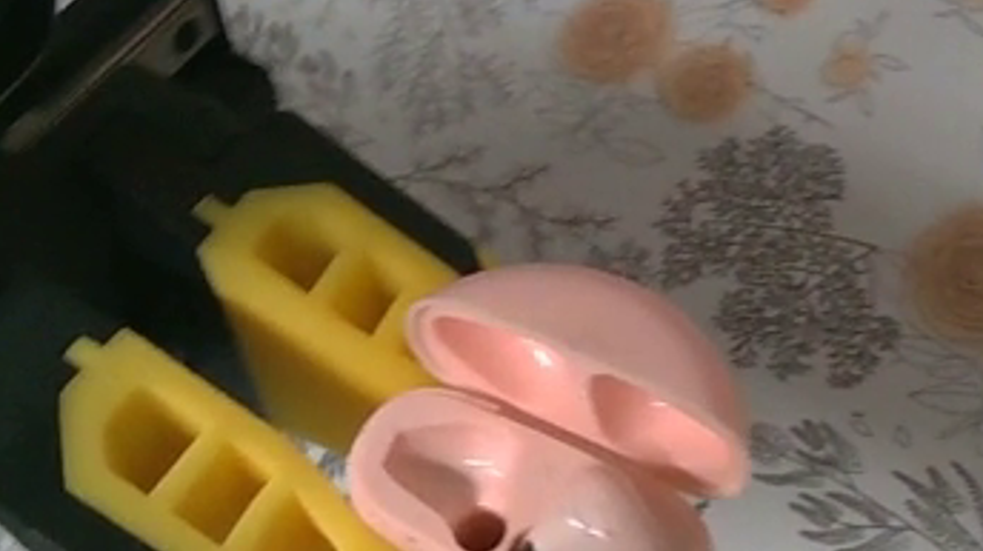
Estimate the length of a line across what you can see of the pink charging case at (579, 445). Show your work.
Physical size ≈ 4.2 cm
Edge pixels: (416, 390), (727, 496)
Size in the image = sqrt((727 - 416)^2 + (496 - 390)^2) = 329 px
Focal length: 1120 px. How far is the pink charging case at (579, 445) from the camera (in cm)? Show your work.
Distance from the camera = focal length * physical size / size in the image = 1120 * 4.2 / 329 = 14.3 cm
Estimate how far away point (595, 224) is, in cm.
33.0
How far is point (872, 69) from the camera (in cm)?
32.3
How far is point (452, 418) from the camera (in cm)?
14.5
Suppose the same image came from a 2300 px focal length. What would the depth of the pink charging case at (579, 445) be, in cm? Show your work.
Distance from the camera = focal length * physical size / size in the image = 2300 * 4.2 / 329 = 29.4 cm
